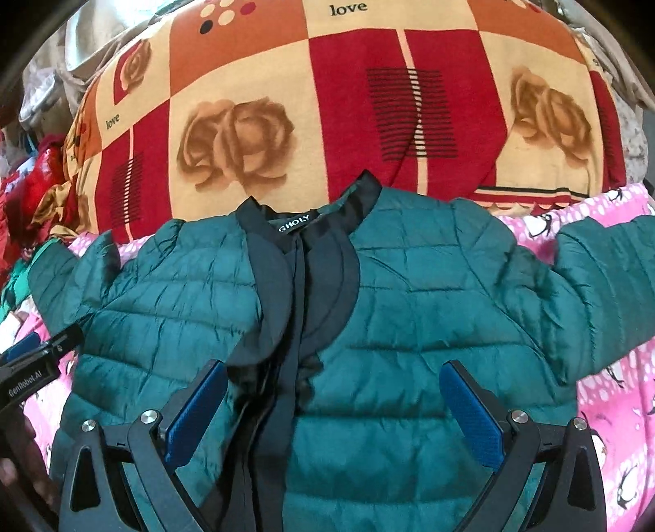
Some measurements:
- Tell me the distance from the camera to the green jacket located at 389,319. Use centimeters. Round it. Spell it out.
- eighteen centimetres
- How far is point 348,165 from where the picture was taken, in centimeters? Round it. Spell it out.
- twenty-nine centimetres
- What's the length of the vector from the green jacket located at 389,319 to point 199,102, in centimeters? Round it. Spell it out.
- forty-two centimetres
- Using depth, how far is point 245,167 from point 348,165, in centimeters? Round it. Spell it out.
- fourteen centimetres
